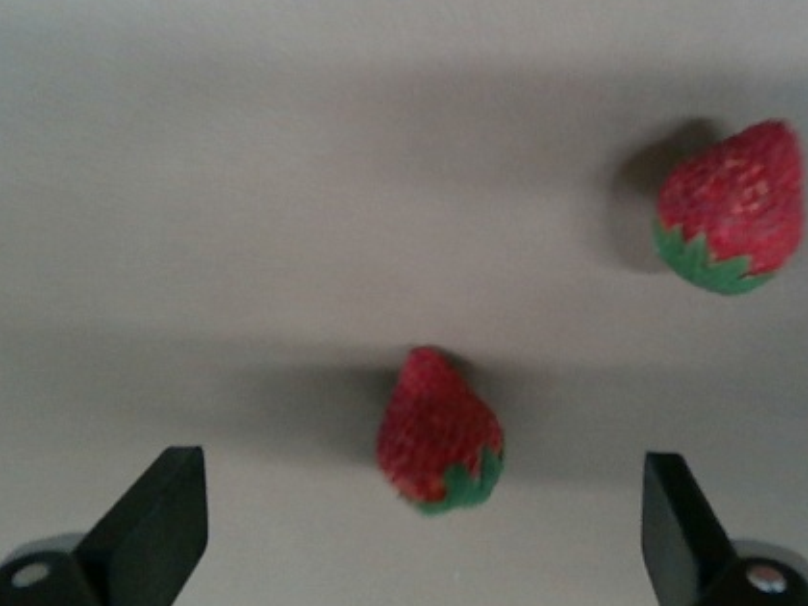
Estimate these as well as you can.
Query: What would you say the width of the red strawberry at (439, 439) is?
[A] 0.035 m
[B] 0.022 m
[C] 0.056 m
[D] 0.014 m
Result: A
